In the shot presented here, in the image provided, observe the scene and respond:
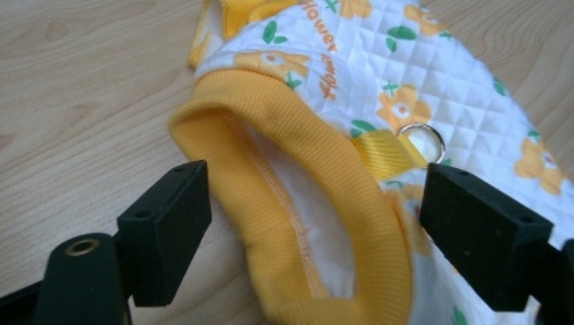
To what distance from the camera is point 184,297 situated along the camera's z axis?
11.8 centimetres

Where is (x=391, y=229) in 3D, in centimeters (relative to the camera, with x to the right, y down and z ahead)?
(3.4, 2.2, 9.5)

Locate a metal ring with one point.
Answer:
[424,138]

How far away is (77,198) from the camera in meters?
0.129

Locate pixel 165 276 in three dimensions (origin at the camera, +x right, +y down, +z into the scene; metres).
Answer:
(-0.028, 0.026, 0.066)

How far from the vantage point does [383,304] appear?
0.287ft

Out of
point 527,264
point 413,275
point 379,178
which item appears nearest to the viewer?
point 527,264

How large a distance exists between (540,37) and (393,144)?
200mm

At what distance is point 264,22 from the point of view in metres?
0.143

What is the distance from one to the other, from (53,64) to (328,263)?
6.84 inches

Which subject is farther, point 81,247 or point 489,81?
point 489,81

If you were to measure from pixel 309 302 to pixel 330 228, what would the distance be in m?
0.036

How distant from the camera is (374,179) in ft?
0.349

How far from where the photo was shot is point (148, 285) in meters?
0.066

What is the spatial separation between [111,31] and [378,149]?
0.166 metres

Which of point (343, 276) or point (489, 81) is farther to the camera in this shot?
point (489, 81)

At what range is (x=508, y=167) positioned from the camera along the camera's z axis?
0.132m

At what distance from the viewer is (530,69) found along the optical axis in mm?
202
